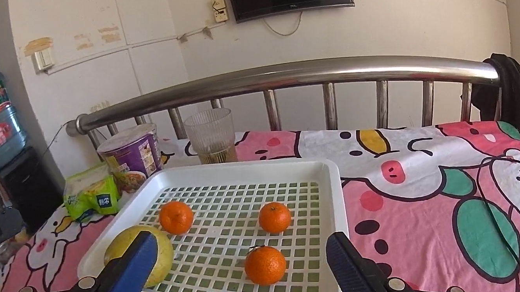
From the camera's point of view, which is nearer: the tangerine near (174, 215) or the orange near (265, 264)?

The orange

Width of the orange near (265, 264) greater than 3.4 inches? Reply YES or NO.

NO

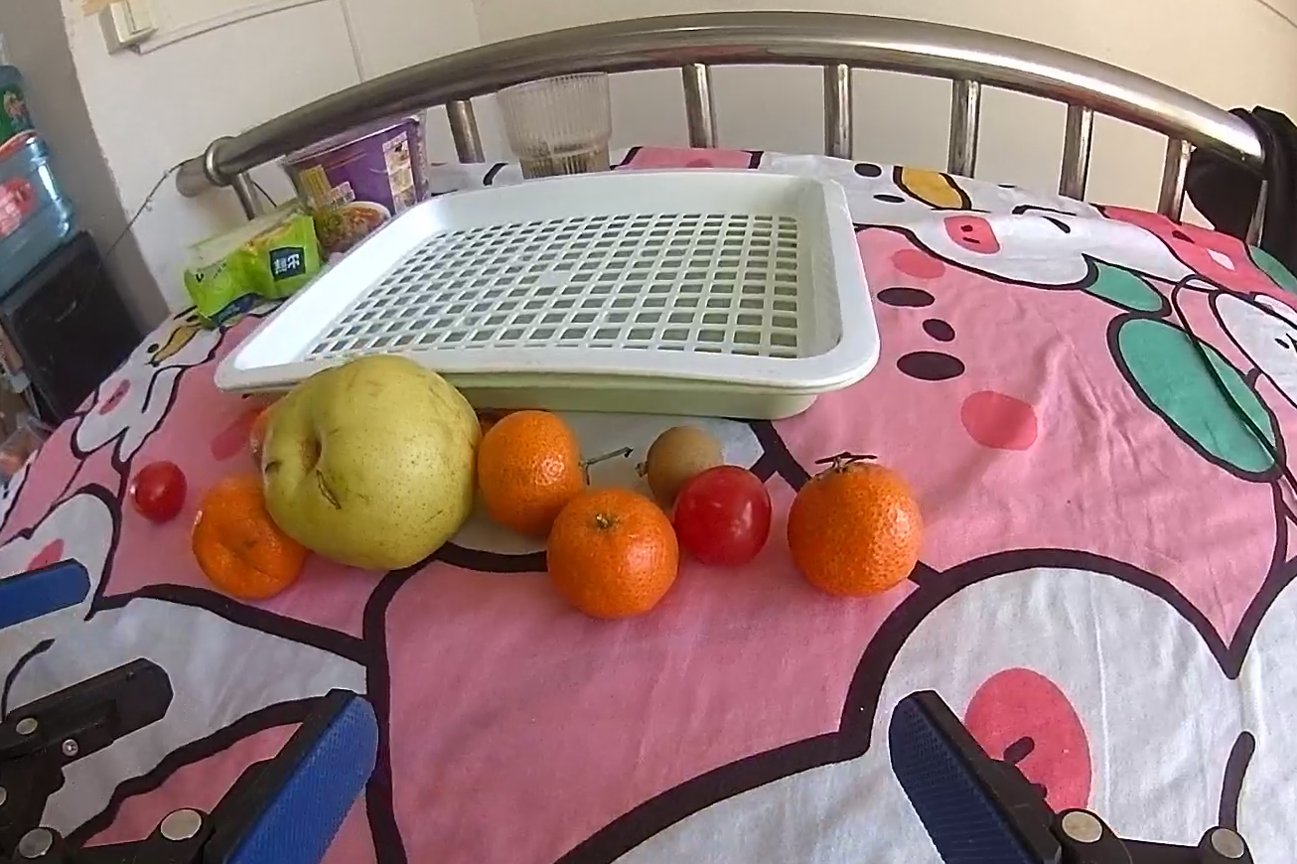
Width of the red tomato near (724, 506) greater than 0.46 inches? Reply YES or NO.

YES

